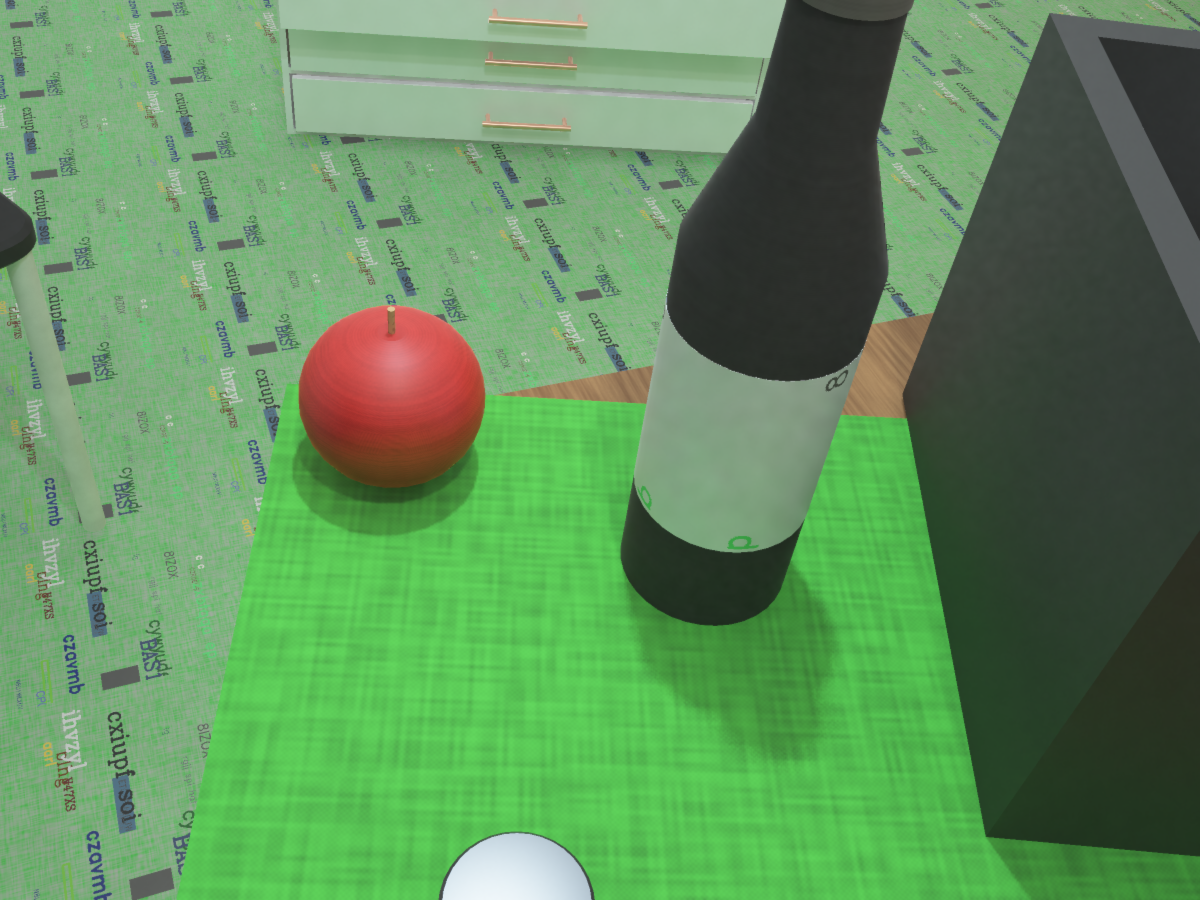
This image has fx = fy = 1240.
Pixel [10, 12] or pixel [651, 317]: which one is nearer the camera? Answer: pixel [651, 317]
How far back is pixel [994, 546] relative to pixel [895, 39], as seen by the camera? Report lengths in m. Leave out the unit. Answer: 0.11
What's the depth of pixel [423, 135] in this frame? Report lengths in m. Leave out the unit. Answer: 2.25
